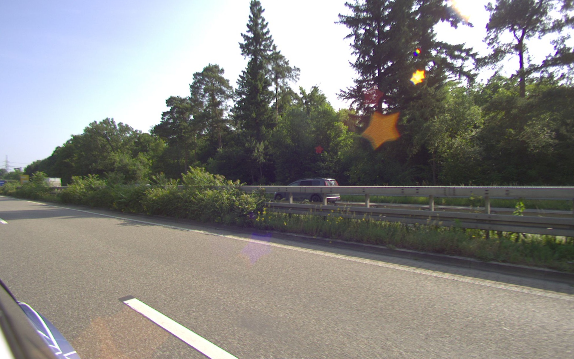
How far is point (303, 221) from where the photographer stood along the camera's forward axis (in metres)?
8.54

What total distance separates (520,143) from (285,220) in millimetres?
26510

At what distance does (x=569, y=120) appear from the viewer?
23.2 m

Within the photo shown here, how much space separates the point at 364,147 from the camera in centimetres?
3487

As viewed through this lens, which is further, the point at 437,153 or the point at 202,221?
the point at 437,153

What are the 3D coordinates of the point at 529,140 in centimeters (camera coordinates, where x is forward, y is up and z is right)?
(2504, 311, 2076)

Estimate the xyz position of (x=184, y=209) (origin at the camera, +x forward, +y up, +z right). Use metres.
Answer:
(11.62, -1.17, -3.82)

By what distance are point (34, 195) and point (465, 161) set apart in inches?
1735

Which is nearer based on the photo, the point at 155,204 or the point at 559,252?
the point at 559,252

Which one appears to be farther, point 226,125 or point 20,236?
point 226,125

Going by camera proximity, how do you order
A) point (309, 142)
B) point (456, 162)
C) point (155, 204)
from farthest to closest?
point (309, 142)
point (456, 162)
point (155, 204)

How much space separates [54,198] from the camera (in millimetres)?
26583

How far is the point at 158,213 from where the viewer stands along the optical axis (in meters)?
13.2

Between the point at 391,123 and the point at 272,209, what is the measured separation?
2507 cm

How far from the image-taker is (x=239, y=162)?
47.0 m

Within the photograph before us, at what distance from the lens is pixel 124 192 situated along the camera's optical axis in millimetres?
16563

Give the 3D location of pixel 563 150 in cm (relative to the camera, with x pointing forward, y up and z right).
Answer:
(2557, 238, 2408)

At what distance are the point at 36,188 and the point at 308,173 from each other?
108 ft

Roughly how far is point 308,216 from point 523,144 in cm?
2576

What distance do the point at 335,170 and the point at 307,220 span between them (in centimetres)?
2940

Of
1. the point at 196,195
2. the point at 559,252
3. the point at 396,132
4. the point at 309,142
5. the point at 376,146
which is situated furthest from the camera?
the point at 309,142

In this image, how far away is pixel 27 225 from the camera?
1150 cm

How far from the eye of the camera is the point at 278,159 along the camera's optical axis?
41377 mm
